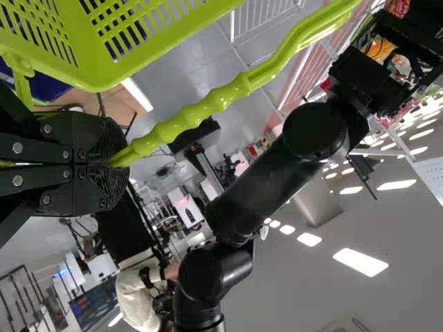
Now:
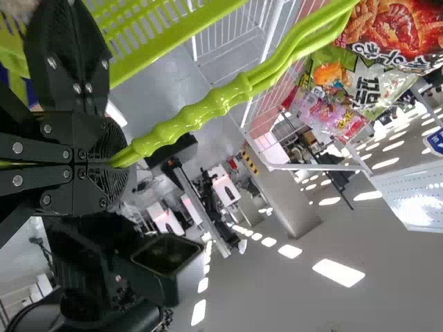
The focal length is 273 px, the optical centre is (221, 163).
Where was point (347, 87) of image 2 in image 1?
[399, 66]
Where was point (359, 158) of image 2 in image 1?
[401, 142]
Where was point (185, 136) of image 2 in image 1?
[208, 122]
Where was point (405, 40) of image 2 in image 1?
out of view
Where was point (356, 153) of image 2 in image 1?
[399, 138]
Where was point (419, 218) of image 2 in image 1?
out of view
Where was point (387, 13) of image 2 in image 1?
out of view
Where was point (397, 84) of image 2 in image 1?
out of view
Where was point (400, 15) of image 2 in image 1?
out of view
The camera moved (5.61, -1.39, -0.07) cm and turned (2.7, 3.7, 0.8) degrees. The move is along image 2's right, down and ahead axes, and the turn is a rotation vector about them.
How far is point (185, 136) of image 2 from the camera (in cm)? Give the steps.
Match in image 1: (208, 122)
Lens distortion: small
Without the rotation = (208, 122) rotated by (-2.7, -3.7, -0.8) degrees = (190, 135)
Disparity in x = 190 - 185 = 5 px, too small to triangulate
Estimated depth ~ 307.4 cm
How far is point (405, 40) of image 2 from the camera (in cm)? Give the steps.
Match in image 1: out of view, so can't triangulate
Estimated depth ~ 43.0 cm
